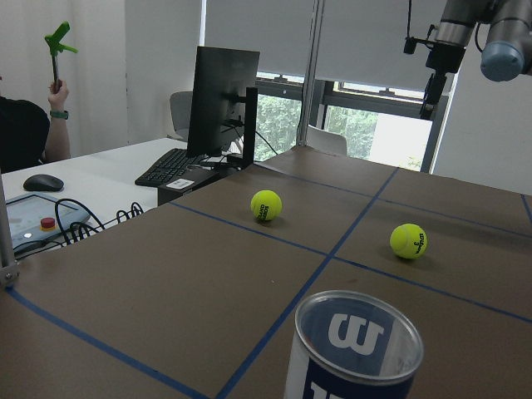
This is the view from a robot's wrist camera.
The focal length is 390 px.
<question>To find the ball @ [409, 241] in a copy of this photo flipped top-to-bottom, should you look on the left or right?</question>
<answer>right</answer>
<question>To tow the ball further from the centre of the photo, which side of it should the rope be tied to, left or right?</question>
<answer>right</answer>
